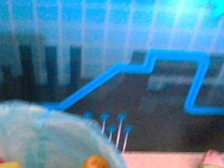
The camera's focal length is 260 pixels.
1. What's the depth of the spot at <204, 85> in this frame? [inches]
20.4 inches
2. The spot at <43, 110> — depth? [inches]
12.5 inches
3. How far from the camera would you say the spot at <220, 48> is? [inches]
18.2 inches
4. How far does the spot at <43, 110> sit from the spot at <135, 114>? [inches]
11.0 inches
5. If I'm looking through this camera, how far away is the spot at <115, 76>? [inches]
19.3 inches
